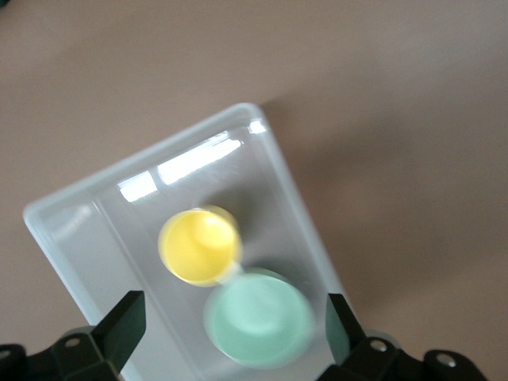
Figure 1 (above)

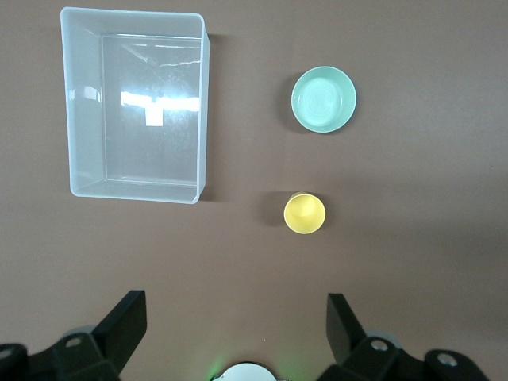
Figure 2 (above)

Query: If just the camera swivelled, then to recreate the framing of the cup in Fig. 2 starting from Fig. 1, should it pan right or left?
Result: left
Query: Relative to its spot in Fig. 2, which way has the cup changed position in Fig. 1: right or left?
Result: left
